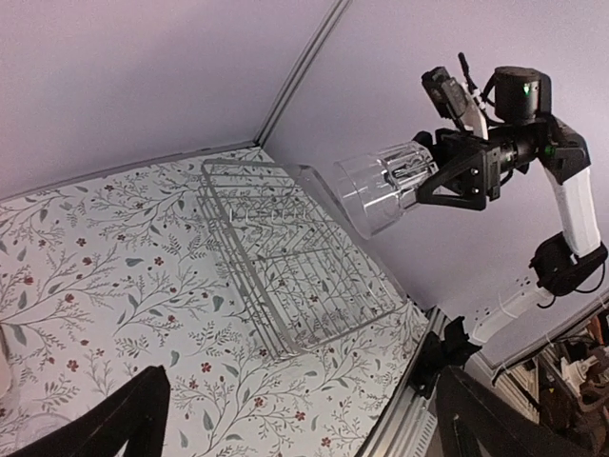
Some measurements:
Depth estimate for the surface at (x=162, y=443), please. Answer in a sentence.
From the viewpoint of this photo, the surface at (x=162, y=443) is 83 mm away.
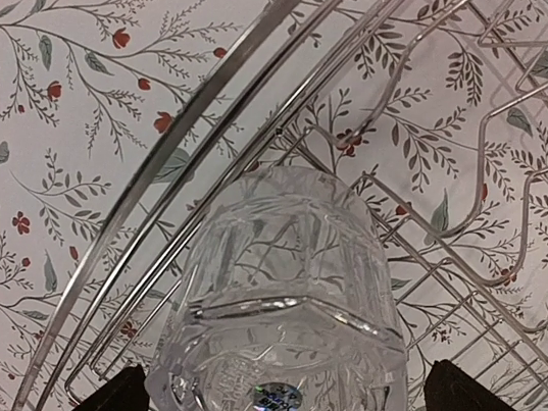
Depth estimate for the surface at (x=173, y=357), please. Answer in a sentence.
From the viewpoint of this photo, the surface at (x=173, y=357) is 70 mm away.
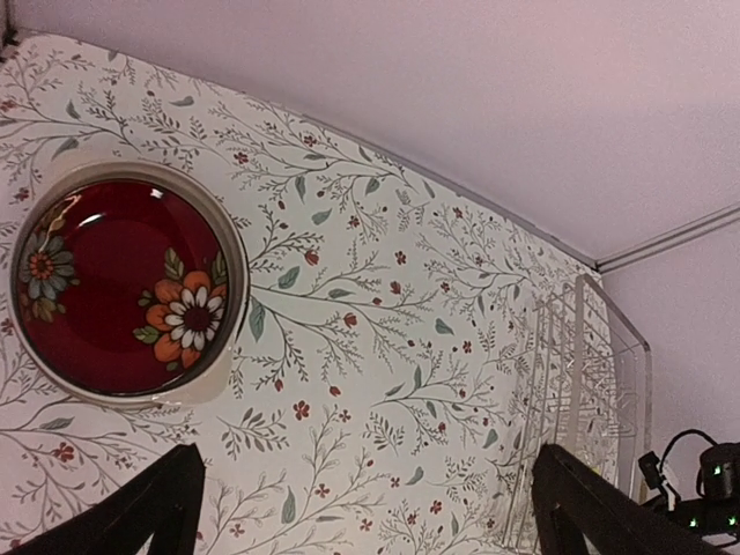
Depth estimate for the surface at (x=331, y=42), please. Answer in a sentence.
From the viewpoint of this photo, the surface at (x=331, y=42) is 364 mm away.
